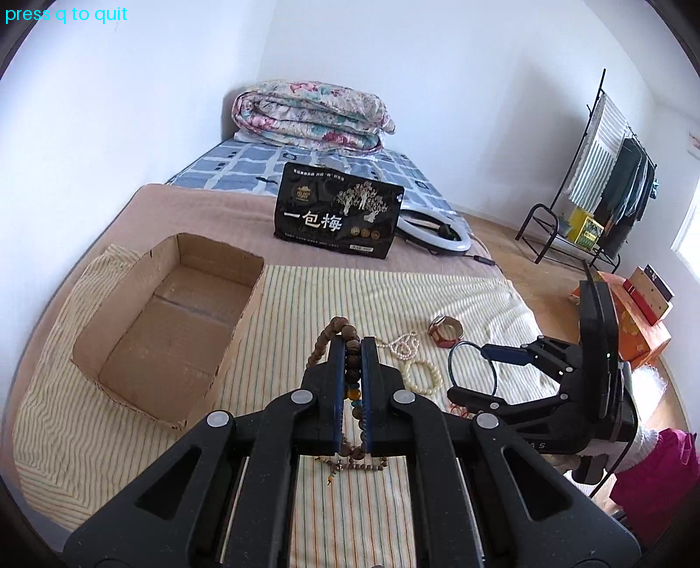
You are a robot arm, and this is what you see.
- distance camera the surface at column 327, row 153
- That's 114.9 cm.
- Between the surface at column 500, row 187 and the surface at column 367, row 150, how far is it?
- Just about 129.8 cm.
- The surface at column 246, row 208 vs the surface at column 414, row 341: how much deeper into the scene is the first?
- The gap is 18.1 cm.
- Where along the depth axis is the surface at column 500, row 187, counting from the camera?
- I'd say 184.1 cm.
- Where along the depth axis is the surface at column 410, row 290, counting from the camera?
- That's 49.0 cm.
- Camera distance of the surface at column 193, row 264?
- Looks like 38.2 cm.
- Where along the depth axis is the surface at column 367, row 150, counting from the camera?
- Its depth is about 117.9 cm.
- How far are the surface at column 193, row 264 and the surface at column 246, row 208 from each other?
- Just about 23.8 cm.
